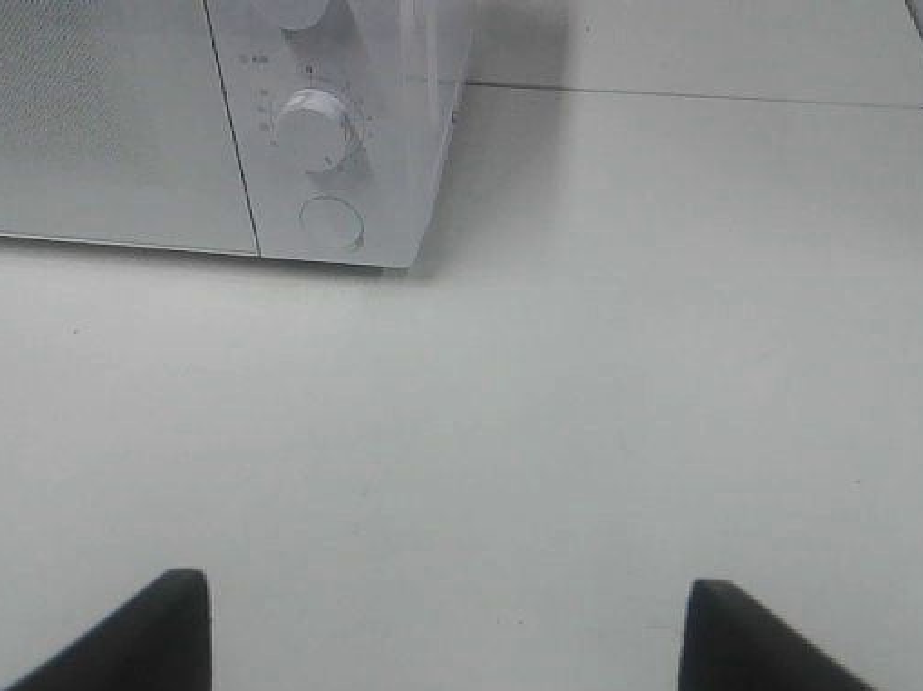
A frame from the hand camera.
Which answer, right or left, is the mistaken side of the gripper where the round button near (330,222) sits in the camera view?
right
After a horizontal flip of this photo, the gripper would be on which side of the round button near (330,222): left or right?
left
